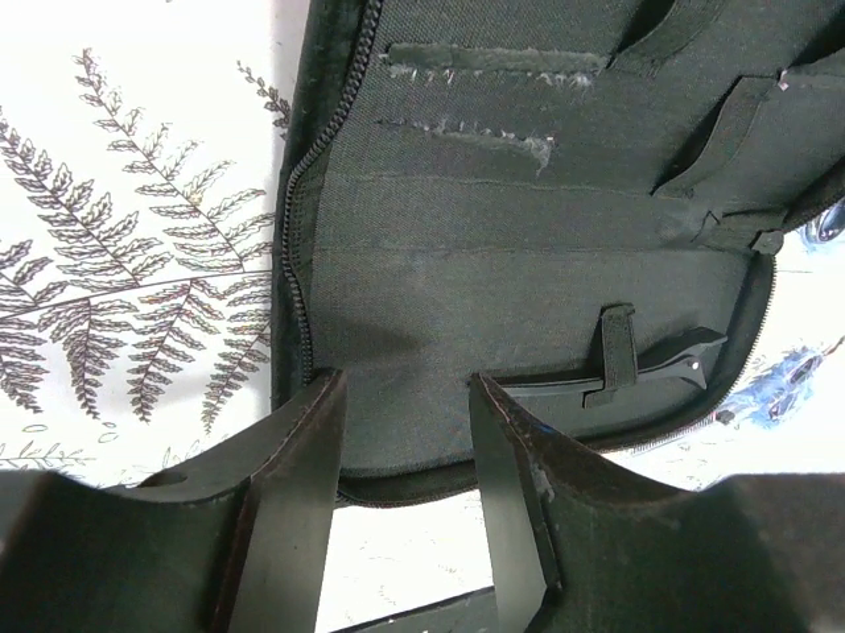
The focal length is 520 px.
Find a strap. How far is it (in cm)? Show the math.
Pixel: (617, 329)
Opposite edges: (607, 403), (627, 303)
Span in the image = √((627 - 607)² + (403 - 303)²) = 102 px
Actual span ≈ 4.2 cm
Depth = focal length · actual span / span in the image = 520 · 4.2 / 102 = 21.4 cm
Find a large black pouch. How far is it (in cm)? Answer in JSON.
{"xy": [544, 197], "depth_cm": 15.5}
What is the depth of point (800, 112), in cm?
16.1
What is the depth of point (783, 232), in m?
0.21
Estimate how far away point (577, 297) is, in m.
0.19
